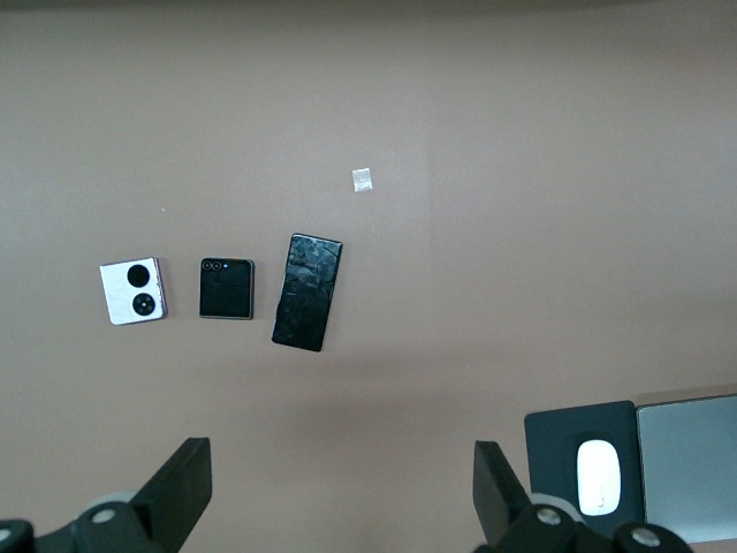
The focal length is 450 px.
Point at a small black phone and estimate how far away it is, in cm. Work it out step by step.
Position in the image: (313, 259)
Endpoints: (296, 347), (317, 237)
Size in the image = √((317 - 296)² + (347 - 237)²) = 112 px
Real size ≈ 15.7 cm
Depth = focal length · real size / size in the image = 450 · 15.7 / 112 = 63.1 cm
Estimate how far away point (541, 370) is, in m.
0.64
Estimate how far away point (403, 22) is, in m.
0.60
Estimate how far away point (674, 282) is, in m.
0.63
